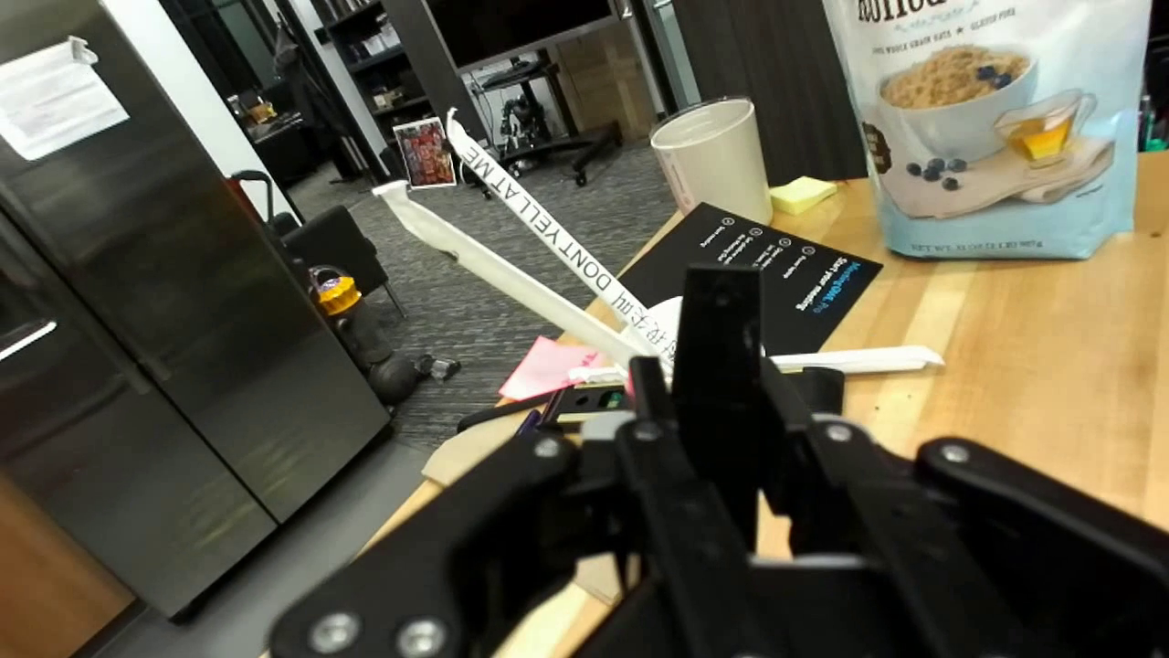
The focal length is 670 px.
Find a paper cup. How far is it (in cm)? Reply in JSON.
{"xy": [704, 143], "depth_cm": 60.0}
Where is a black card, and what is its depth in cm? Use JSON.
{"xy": [817, 277], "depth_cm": 54.8}
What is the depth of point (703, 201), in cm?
64.1
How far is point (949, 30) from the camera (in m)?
0.413
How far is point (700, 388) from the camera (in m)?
0.150
